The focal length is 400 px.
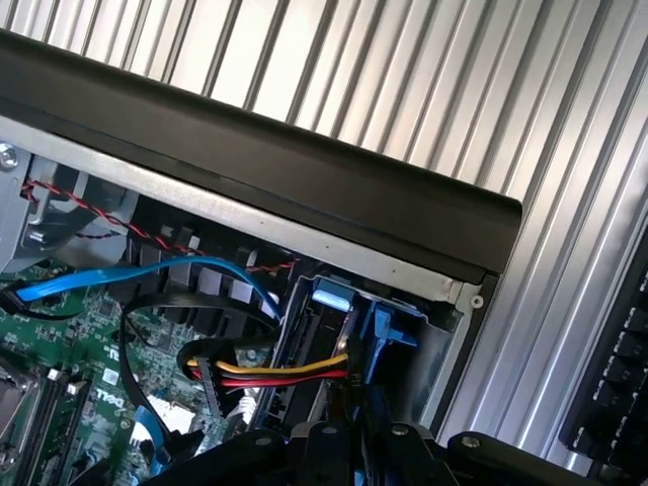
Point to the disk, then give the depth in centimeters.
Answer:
(385,335), 18.0 centimeters

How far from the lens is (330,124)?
1.076 feet

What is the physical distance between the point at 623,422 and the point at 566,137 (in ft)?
0.696

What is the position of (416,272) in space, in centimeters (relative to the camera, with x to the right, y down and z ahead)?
(3.6, 1.0, 15.4)

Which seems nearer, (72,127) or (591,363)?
(72,127)

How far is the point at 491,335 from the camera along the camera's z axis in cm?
31.9

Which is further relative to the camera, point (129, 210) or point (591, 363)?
point (591, 363)

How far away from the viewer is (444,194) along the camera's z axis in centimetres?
15.3

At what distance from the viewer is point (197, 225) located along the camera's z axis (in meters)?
0.234

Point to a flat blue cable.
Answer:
(132, 274)

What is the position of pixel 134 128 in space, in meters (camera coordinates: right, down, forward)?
(-0.080, -0.051, 0.167)

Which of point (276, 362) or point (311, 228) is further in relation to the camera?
point (276, 362)

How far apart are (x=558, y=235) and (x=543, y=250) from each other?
16 millimetres

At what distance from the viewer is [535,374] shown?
31.4 cm

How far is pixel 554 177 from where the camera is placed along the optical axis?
30.7 cm

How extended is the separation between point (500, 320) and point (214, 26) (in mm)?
342

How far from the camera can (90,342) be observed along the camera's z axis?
1.106ft

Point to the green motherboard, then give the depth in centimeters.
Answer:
(91, 375), 33.7 centimeters

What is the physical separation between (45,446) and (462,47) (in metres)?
0.457

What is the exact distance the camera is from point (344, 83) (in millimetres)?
326
